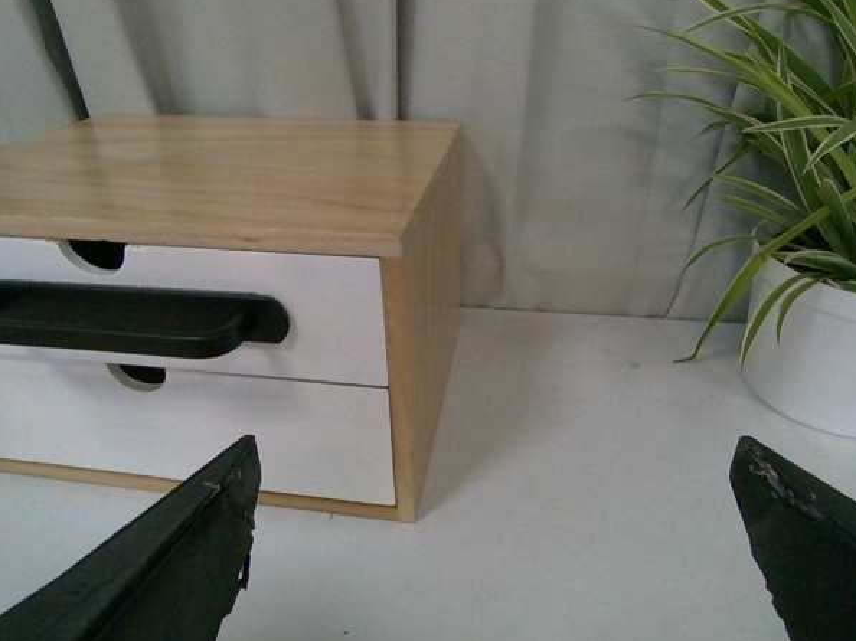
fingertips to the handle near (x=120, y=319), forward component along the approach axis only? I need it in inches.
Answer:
7.5 inches
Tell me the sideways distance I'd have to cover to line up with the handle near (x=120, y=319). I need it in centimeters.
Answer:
18.0 centimeters left
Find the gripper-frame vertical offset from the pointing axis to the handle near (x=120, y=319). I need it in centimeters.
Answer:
8.4 centimeters down
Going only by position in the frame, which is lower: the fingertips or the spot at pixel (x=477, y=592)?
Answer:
the spot at pixel (x=477, y=592)
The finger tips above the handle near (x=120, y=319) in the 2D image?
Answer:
no
